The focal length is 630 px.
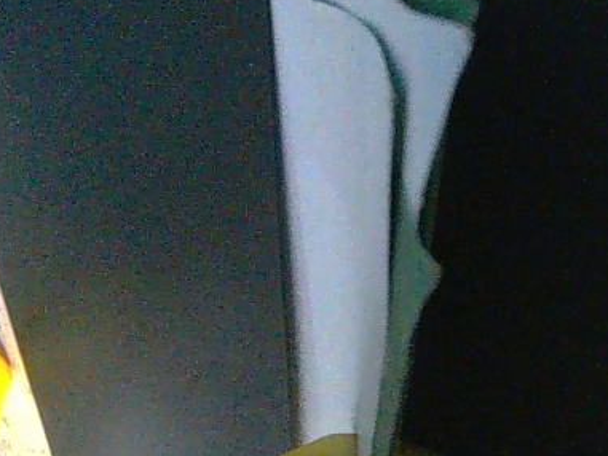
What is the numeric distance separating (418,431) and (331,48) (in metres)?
0.053

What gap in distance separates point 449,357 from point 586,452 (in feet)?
0.064

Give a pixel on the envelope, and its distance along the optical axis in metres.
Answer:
(112, 166), 0.110 metres

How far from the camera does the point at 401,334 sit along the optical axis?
0.070m

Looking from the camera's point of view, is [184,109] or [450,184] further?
[184,109]

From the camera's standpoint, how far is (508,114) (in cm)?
6.3

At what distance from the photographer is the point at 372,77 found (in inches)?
2.66

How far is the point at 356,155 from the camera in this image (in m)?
0.074

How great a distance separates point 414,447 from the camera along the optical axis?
0.274ft

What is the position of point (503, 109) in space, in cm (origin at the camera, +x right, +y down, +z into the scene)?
(2.1, -1.2, 6.3)

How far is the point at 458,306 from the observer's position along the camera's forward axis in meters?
0.076

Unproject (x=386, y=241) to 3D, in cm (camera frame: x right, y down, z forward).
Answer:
(1.0, 0.2, 7.5)

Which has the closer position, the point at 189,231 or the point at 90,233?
the point at 189,231

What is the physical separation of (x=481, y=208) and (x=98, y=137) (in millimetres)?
70

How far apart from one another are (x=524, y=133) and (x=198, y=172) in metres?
0.050

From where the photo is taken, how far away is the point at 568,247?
0.064 metres

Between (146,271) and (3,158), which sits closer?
(146,271)

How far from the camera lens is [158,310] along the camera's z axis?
0.389 feet
